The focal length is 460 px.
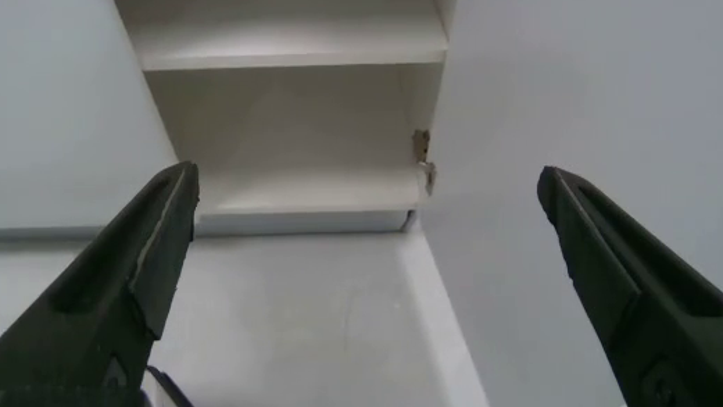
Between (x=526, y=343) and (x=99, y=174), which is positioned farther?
(x=99, y=174)

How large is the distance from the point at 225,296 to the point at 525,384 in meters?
0.48

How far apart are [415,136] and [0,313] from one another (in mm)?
757

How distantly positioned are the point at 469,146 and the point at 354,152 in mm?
312

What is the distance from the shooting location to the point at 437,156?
64.0 cm

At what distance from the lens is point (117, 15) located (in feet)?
1.51

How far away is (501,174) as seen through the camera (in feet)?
1.49

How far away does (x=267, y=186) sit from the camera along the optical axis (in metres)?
0.76

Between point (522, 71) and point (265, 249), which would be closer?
point (522, 71)

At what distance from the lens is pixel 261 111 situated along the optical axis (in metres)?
0.85

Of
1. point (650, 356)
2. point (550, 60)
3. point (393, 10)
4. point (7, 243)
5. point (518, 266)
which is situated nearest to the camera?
point (650, 356)

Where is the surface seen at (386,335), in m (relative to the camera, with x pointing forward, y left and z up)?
(0.729, -0.038, -0.209)

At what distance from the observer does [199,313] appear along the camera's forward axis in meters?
0.74

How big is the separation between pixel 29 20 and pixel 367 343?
0.61 meters

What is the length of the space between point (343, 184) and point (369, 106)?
18.6 cm

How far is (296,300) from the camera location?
29.94 inches

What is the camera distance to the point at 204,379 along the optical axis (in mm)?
681

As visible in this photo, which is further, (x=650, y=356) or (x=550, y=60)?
(x=550, y=60)

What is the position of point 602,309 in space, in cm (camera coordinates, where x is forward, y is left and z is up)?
(9.9, -5.1, -2.2)

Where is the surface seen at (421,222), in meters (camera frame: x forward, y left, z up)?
(0.754, -0.096, -0.031)

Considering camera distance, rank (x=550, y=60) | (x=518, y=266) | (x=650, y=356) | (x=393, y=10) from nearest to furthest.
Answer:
(x=650, y=356)
(x=550, y=60)
(x=518, y=266)
(x=393, y=10)

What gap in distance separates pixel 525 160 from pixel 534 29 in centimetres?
11.0

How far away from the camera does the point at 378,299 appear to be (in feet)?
2.51
